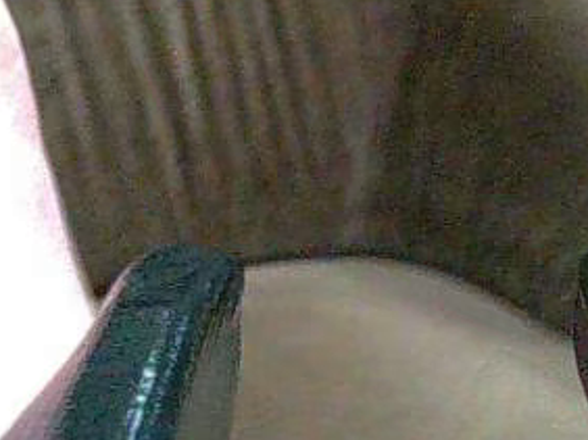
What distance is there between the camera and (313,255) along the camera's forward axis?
0.78 m

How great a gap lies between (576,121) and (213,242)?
32.3 centimetres

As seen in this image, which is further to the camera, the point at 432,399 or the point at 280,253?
the point at 280,253

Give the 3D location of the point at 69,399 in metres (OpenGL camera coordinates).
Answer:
(-0.017, -0.014, -0.068)

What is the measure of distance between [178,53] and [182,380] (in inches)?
25.81

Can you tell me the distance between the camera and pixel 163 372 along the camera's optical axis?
0.07 meters

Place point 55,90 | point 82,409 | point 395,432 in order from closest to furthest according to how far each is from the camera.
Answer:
point 82,409 → point 395,432 → point 55,90

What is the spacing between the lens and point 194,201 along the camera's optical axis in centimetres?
73.4

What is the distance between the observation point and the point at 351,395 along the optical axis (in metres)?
0.62

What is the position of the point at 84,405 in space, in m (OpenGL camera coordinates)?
(-0.016, -0.014, -0.067)

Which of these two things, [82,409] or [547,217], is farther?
[547,217]

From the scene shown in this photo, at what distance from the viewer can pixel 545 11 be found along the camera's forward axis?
2.127 feet

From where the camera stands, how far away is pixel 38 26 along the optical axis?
0.67 m

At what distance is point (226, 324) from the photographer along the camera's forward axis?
90mm

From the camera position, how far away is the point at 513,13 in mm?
660

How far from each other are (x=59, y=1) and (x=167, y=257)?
631 millimetres

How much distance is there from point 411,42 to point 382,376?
276 millimetres

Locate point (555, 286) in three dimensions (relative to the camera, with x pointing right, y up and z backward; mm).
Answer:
(213, -54, -682)

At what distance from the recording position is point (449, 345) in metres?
0.68

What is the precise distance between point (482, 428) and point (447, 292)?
0.18m

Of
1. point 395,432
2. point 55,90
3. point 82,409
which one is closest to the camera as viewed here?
point 82,409
